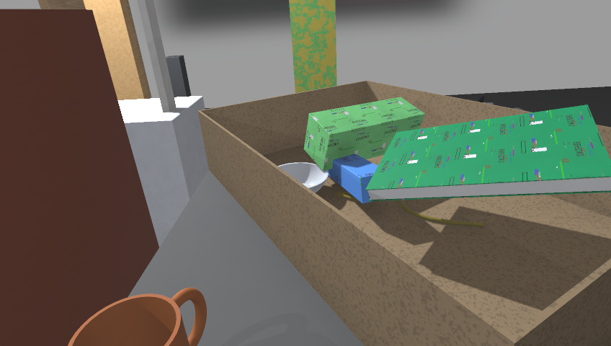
[request] Give me the depth of the box at (358, 130).
[reply] 562 millimetres
[request] Please identify which of the spot at pixel (283, 280) and the spot at pixel (451, 120) is nearest the camera.
[reply] The spot at pixel (283, 280)
[request] What's the depth of the spot at pixel (384, 295) in this frame?
[reply] 266 millimetres
[request] the depth at the book at (496, 158)?
[reply] 387 millimetres
